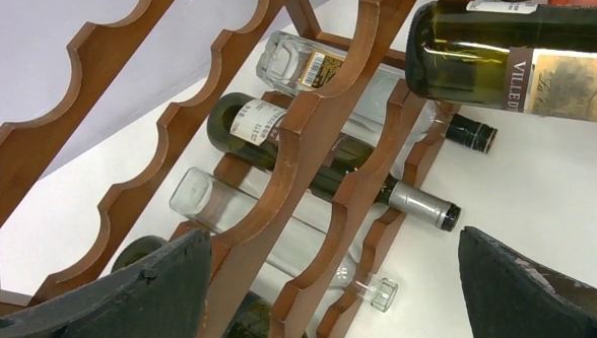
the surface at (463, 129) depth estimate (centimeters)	44.2
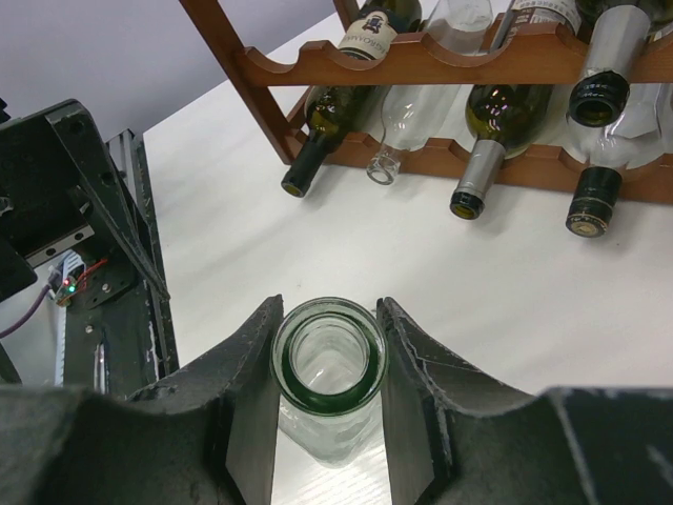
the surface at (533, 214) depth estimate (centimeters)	39.6
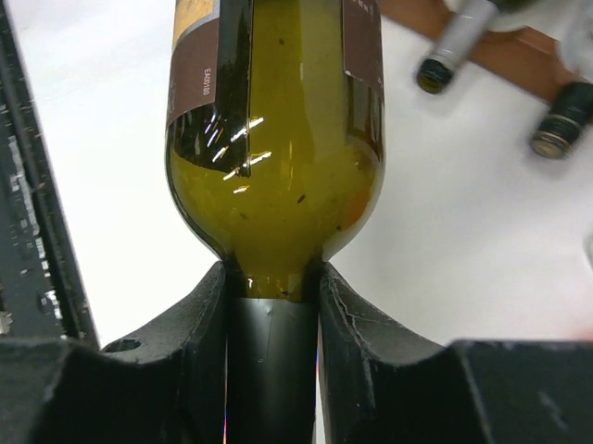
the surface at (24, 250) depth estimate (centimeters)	31.4
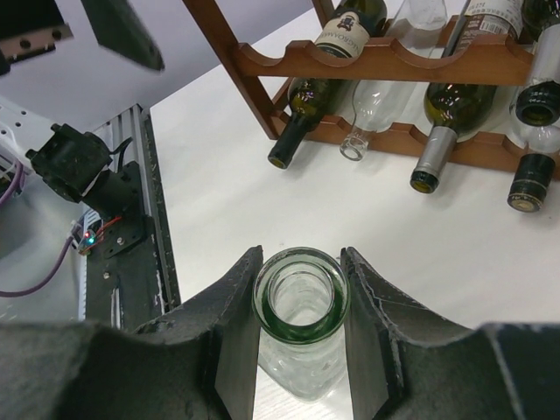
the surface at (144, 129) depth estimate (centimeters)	76.9
